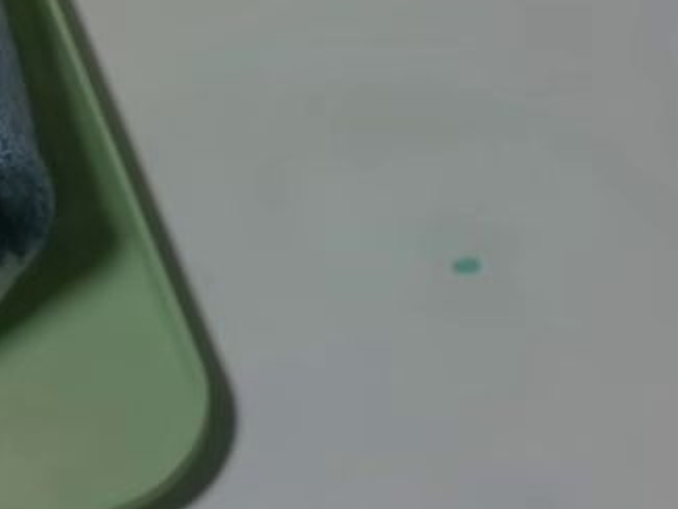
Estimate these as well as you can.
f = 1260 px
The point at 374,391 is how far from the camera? 38.6 cm
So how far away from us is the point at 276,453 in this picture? 37.8 cm
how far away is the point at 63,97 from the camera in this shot 45.3 cm
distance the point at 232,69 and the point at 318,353 12.0 cm
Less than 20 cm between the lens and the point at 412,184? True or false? False
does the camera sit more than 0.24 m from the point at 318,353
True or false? True
